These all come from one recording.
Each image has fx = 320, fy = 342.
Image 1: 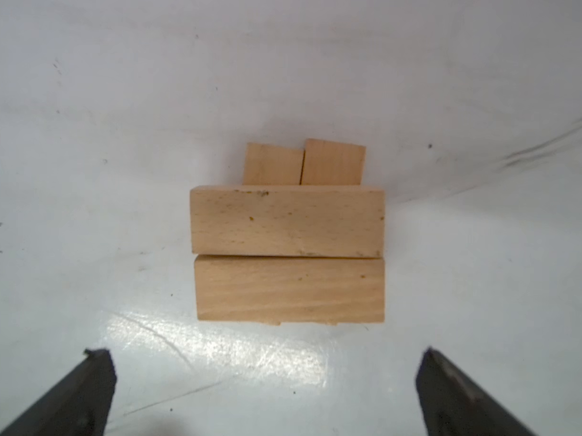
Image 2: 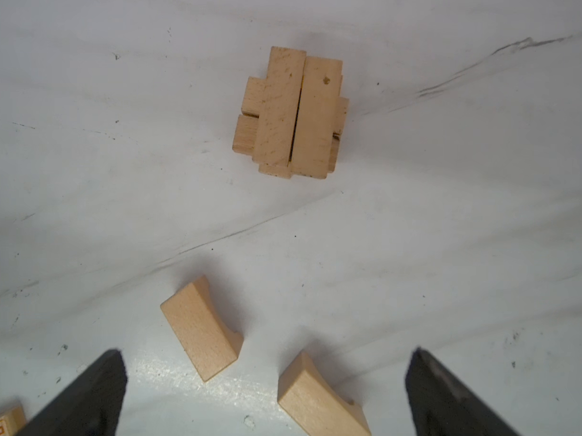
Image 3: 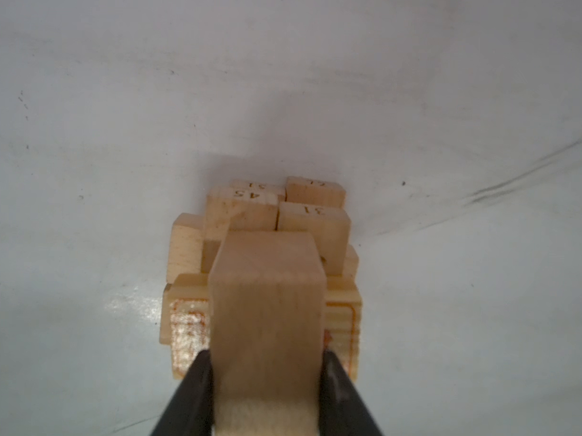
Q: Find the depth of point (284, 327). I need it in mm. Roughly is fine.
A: 84 mm.
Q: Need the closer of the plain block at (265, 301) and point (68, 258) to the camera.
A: The plain block at (265, 301).
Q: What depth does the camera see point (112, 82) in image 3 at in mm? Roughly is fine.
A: 130 mm.
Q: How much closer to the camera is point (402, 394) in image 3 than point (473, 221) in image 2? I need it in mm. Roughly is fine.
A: 69 mm.
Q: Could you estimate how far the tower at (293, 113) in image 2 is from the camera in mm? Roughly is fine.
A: 207 mm.
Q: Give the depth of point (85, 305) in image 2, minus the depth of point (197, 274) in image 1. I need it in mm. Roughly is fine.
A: 127 mm.
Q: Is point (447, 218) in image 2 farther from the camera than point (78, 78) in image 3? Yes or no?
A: Yes.
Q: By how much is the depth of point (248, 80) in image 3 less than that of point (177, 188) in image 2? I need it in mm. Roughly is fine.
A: 120 mm.
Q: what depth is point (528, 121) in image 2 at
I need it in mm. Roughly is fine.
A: 254 mm.
